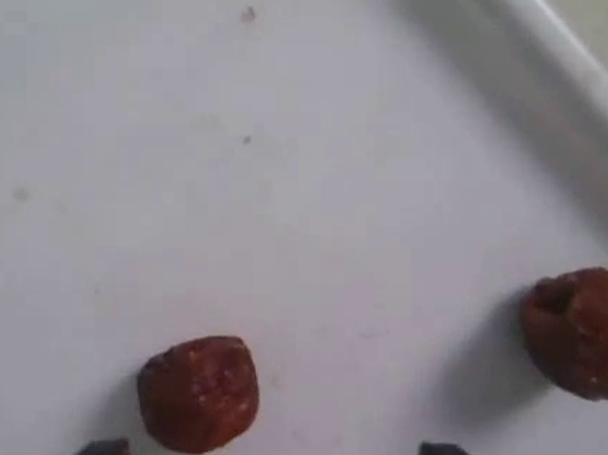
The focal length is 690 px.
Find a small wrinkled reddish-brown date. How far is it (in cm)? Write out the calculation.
Location: (198, 392)
Edge pixels: (140, 410), (257, 381)
Size in pixels = sqrt((257 - 140)^2 + (410 - 381)^2) = 121 px
Real size ≈ 2.6 cm
Depth = focal length * real size / size in pixels = 690 * 2.6 / 121 = 14.8 cm
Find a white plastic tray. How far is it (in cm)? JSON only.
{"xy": [72, 190], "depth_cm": 14.9}
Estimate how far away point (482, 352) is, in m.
0.164
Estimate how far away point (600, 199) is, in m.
0.156
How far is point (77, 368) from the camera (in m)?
0.159
